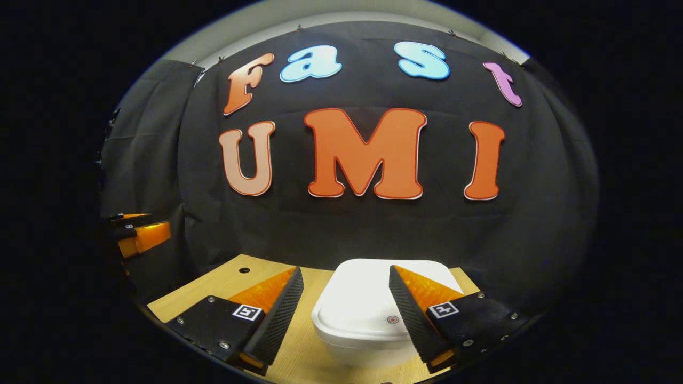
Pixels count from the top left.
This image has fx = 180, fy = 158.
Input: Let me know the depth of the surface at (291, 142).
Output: 19.4 inches
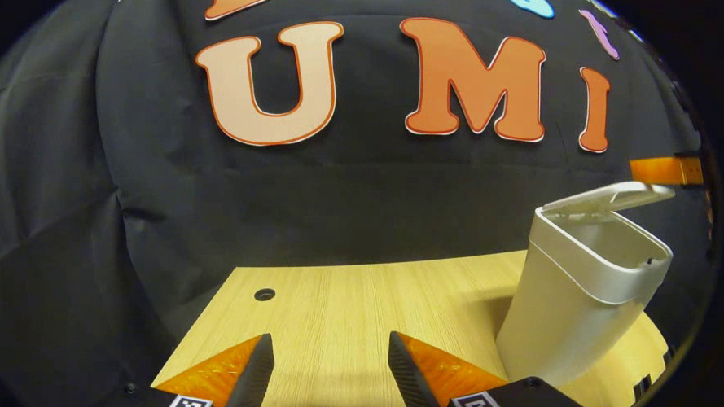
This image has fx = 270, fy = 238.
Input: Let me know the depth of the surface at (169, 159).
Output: 18.0 inches
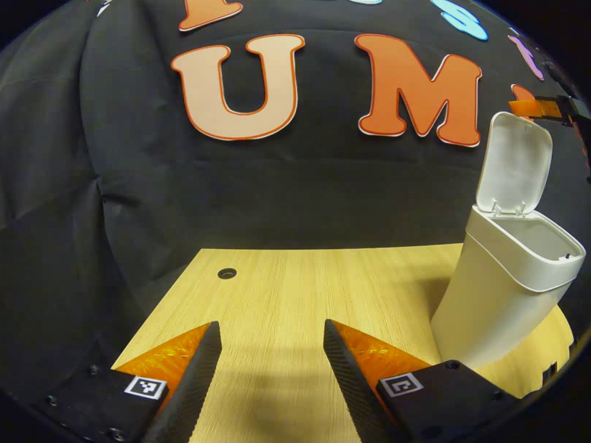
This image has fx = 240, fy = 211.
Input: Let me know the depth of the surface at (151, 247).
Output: 22.2 inches
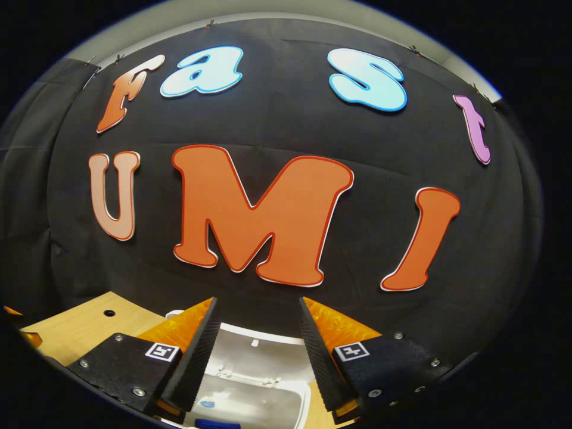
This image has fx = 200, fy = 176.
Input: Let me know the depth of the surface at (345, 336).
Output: 3.2 inches
